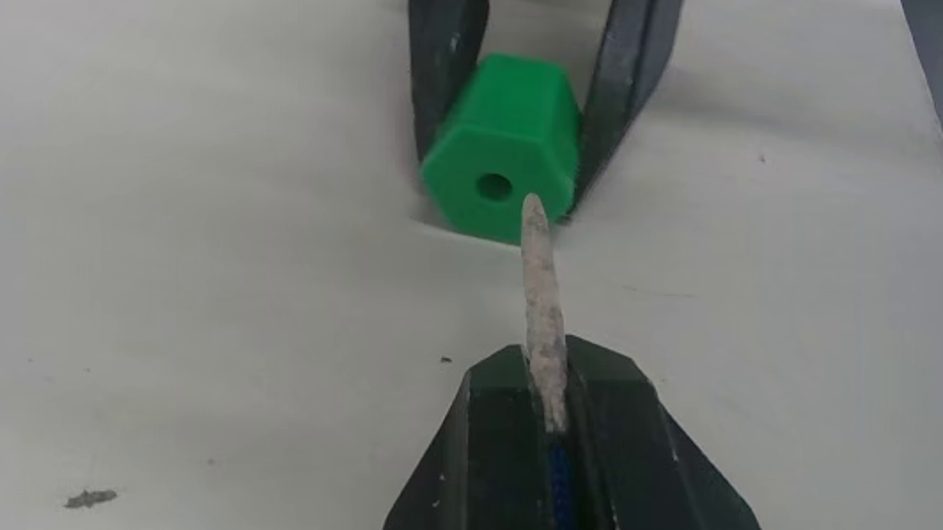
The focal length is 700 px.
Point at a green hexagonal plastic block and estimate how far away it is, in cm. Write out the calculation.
Position in the image: (506, 146)
Edges: (488, 236), (519, 58)
Size in the image = sqrt((519 - 488)^2 + (236 - 58)^2) = 181 px
True size ≈ 4.2 cm
Distance from the camera = focal length * true size / size in the image = 700 * 4.2 / 181 = 16.2 cm
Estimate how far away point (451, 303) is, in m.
0.15
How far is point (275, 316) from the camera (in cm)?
14.4
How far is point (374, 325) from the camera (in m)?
0.14
